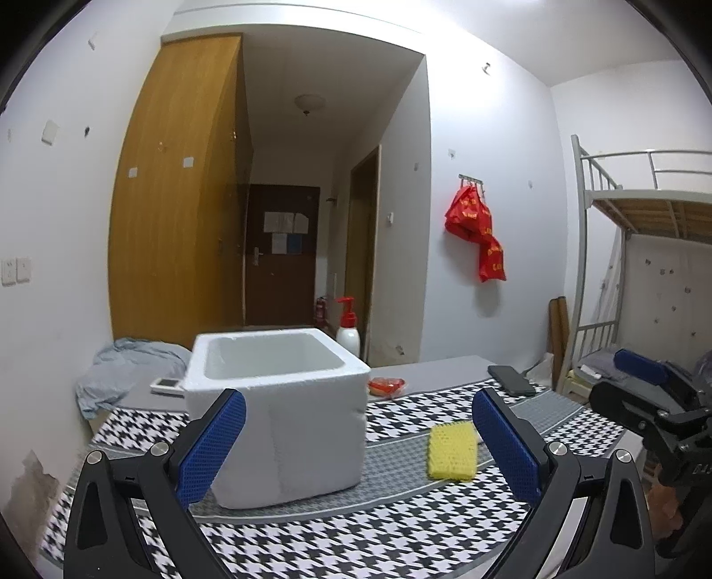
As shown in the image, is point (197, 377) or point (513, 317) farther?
point (513, 317)

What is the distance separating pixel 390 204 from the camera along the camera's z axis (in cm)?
193.4

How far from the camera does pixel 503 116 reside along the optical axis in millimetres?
1478

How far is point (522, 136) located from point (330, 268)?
2.826 meters

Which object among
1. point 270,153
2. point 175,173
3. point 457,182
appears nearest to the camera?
point 175,173

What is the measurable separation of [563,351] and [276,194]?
393.1 centimetres

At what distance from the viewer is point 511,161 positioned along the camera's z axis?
5.137 ft

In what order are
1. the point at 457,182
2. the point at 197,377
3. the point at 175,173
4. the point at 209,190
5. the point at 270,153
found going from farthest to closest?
1. the point at 270,153
2. the point at 457,182
3. the point at 209,190
4. the point at 175,173
5. the point at 197,377

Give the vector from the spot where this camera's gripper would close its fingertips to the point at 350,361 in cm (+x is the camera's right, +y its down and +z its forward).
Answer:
(-0.7, 1.9, 15.1)

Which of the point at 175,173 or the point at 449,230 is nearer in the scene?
the point at 175,173

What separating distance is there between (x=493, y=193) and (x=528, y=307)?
917mm

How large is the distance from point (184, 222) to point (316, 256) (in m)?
2.761

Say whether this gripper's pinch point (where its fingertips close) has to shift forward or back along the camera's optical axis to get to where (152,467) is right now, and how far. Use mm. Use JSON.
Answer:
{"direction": "back", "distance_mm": 79}

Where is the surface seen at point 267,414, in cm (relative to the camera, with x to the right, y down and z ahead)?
(-7.9, 9.1, 21.7)

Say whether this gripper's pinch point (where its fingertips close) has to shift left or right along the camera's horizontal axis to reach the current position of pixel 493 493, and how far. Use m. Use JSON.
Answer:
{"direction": "right", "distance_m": 0.169}

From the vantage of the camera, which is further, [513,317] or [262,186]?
[262,186]

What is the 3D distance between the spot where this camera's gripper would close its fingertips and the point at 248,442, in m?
0.153

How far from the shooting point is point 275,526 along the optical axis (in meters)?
0.210

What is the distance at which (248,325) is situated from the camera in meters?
3.745

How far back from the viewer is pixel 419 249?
1.581m

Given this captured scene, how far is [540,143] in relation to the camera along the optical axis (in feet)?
5.375

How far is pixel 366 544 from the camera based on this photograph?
0.198 meters

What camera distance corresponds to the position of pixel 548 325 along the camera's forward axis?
78.20 inches

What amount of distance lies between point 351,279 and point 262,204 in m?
1.795

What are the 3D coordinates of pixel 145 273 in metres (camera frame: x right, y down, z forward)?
(-1.128, -0.195, 1.124)

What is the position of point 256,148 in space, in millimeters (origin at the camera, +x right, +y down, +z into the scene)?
(-1427, -2286, 3199)

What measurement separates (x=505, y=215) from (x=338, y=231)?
7.043ft
